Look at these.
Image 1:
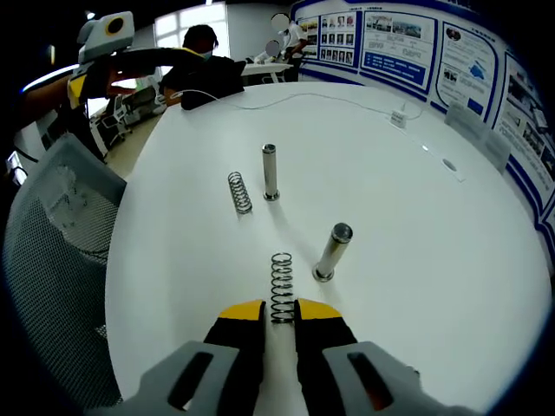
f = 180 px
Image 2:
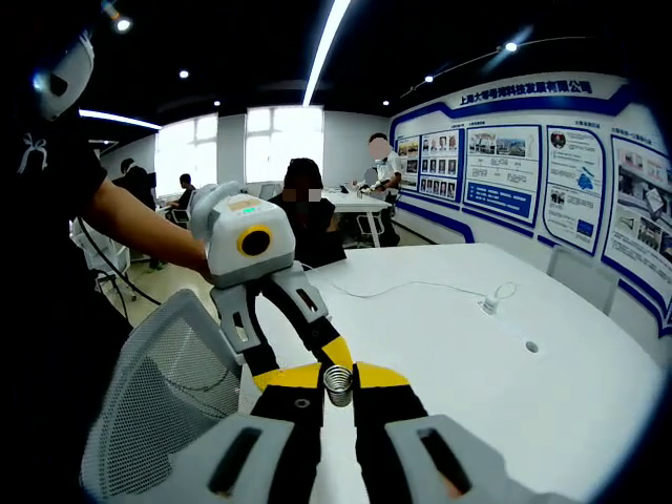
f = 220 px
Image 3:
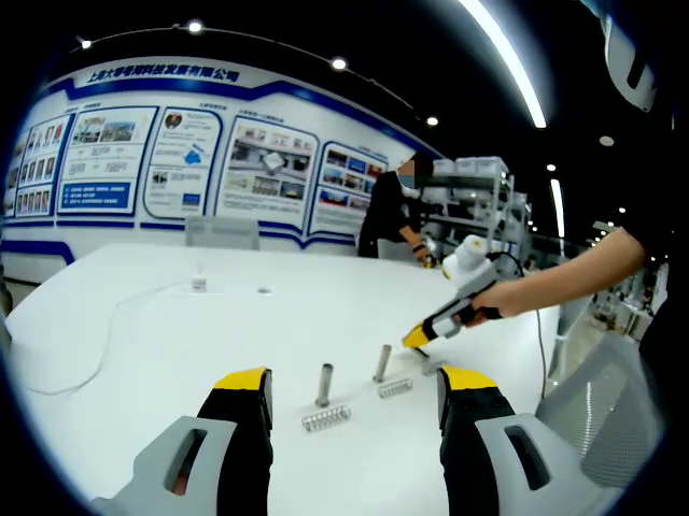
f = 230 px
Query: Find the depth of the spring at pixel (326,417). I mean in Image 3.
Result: 20.5 centimeters
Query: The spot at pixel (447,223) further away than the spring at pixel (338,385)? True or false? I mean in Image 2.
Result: True
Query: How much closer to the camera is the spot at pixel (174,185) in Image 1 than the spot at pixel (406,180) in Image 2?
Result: 377.1 centimeters
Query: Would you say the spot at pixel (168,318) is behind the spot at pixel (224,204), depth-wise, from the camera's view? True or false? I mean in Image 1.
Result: False
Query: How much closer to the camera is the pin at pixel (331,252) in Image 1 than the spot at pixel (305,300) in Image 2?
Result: 8.7 centimeters
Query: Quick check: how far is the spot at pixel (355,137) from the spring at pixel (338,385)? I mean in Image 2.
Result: 502.4 centimeters
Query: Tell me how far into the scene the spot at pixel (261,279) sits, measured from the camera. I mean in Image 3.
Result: 63.9 centimeters
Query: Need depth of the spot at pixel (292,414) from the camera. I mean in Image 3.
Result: 20.1 centimeters
